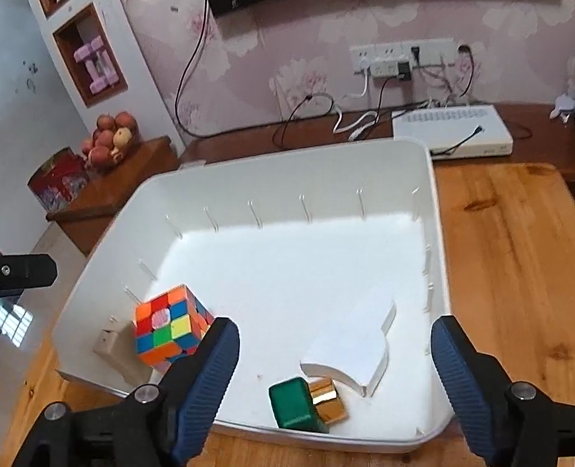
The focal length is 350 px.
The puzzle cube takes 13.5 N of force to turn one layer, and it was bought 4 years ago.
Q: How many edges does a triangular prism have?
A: Nine edges
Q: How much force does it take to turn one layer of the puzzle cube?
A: 13.5 N
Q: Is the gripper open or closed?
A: The gripper is open, with its two dark fingers spread apart.
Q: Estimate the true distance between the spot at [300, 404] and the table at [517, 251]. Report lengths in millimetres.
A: roughly 225 mm
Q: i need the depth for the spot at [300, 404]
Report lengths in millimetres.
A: roughly 193 mm
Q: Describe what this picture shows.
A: Two dark gripper fingers reach toward a white bin on a wooden surface, with a colourful puzzle cube, a white block and a few other small items inside, and a white device with cables near the wall behind.
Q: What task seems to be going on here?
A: The gripper seems to be picking up or sorting small objects in a container.
